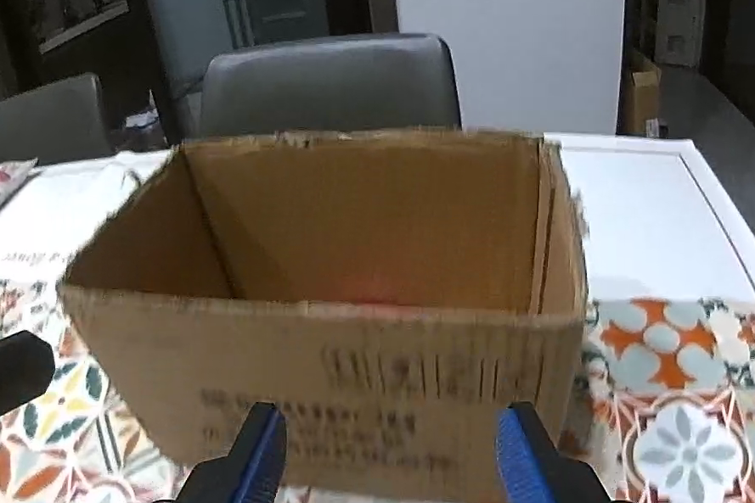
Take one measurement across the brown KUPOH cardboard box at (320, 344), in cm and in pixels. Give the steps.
True size ≈ 19.9 cm
Edge pixels: (315, 485), (329, 135)
Size in the image = sqrt((329 - 315)^2 + (485 - 135)^2) = 350 px
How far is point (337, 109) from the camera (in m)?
0.68
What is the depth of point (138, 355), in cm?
22.0
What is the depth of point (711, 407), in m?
0.29
